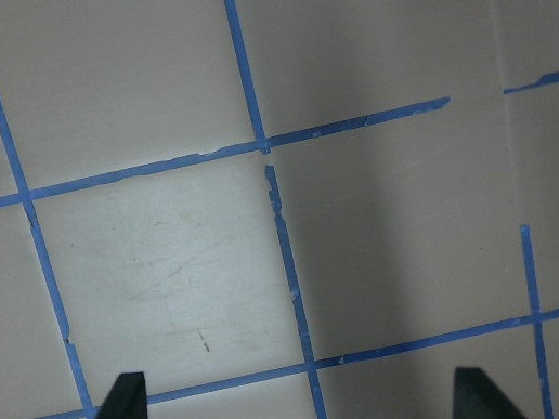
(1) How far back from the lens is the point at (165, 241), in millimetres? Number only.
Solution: 505
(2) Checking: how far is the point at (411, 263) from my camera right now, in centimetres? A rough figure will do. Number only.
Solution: 52
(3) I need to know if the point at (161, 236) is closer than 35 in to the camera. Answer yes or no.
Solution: yes
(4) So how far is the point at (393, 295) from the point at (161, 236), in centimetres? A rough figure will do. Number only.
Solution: 25
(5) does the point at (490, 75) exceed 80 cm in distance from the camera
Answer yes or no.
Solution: no
